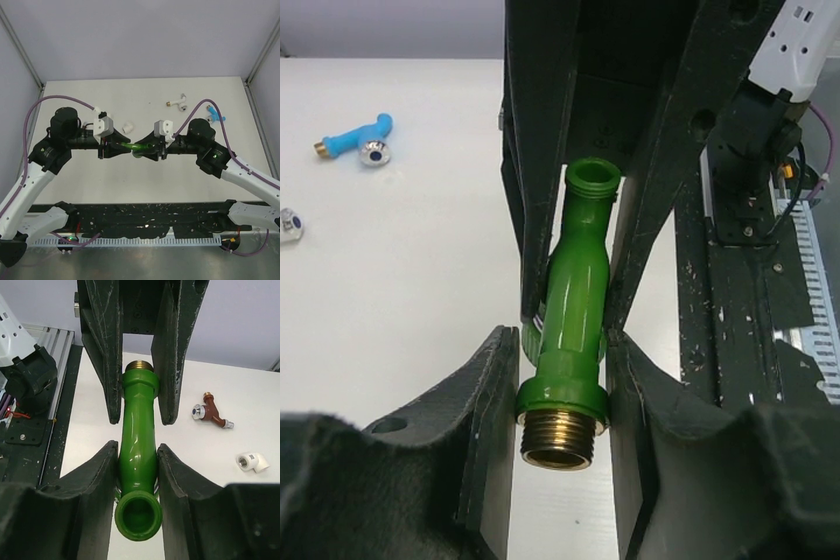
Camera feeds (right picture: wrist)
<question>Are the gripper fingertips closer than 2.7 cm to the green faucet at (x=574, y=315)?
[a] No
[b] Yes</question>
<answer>b</answer>
